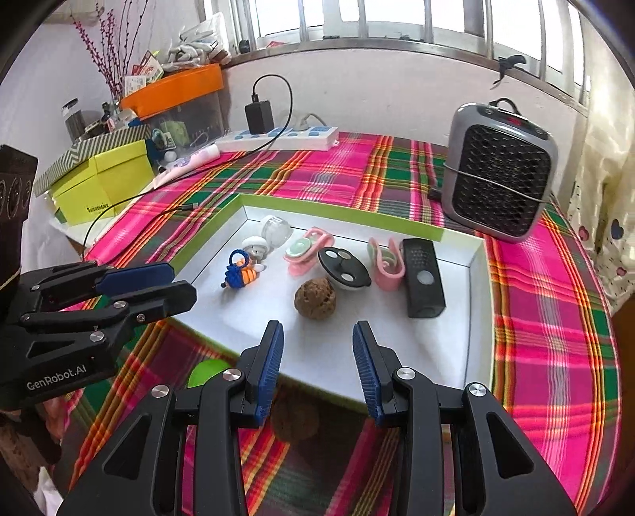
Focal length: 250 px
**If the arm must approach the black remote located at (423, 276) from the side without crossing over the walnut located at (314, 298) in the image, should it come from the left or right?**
right

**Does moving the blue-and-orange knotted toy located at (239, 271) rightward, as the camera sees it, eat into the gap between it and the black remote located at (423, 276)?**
yes

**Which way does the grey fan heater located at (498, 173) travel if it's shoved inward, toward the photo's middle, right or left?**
left

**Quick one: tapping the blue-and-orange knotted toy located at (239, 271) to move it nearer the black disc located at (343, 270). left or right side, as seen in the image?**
left

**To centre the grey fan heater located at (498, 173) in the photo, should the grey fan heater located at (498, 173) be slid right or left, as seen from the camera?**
left

